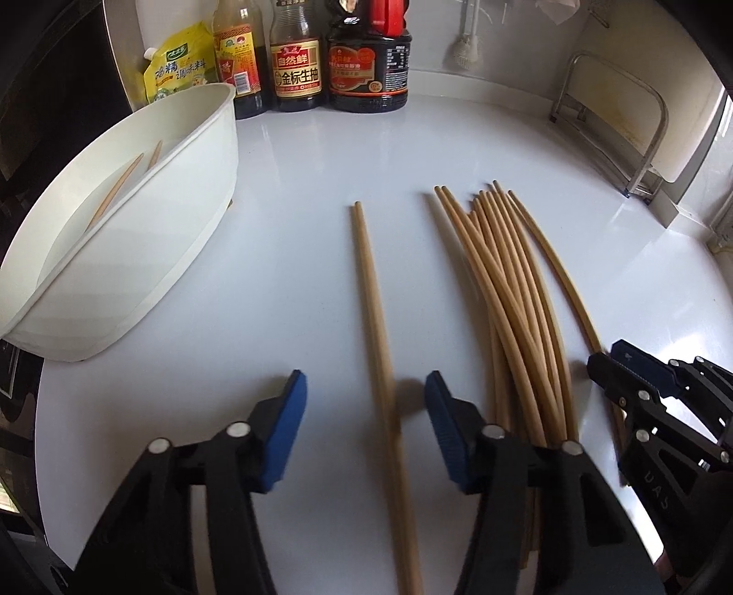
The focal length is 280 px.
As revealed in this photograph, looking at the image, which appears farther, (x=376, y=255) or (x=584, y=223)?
(x=584, y=223)

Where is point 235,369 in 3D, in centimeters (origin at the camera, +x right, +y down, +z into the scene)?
(-6.5, 3.2, 12.7)

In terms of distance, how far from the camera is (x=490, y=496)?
0.049 meters

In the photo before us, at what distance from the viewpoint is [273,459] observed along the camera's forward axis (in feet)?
0.229

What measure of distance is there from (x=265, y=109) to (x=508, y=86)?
378 mm

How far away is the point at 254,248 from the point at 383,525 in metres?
0.170

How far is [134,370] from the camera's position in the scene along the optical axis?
0.122 metres

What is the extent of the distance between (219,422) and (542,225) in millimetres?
254

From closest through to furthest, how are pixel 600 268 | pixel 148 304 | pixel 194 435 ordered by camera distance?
pixel 194 435
pixel 148 304
pixel 600 268

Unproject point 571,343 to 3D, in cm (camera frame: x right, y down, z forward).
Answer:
(12.4, 2.2, 13.6)

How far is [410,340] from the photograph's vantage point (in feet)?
0.450

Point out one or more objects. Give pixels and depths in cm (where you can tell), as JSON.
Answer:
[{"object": "yellow seasoning pouch", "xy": [177, 73]}, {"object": "white oval tub", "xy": [138, 256], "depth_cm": 10.3}]

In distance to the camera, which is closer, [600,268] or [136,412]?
[136,412]

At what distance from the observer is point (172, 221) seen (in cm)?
11.5

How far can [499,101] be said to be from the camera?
1.077 feet

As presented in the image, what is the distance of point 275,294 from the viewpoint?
150mm

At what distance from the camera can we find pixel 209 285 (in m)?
0.152
